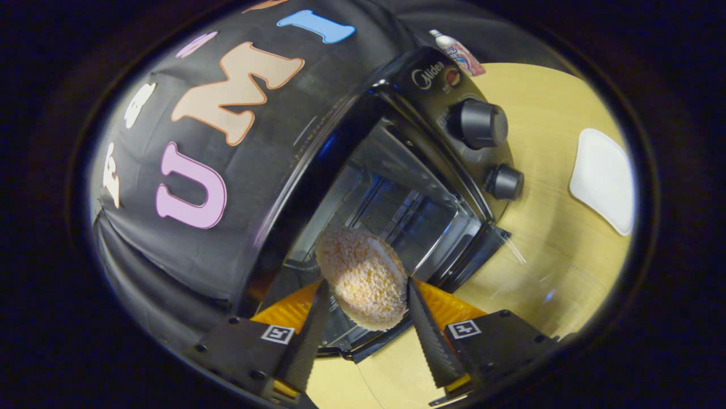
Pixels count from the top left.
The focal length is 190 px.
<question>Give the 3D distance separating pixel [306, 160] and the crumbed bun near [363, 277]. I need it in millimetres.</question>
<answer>About 89 mm</answer>
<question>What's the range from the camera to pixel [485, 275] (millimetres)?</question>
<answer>About 152 mm</answer>
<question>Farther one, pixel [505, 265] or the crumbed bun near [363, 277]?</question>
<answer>Pixel [505, 265]</answer>
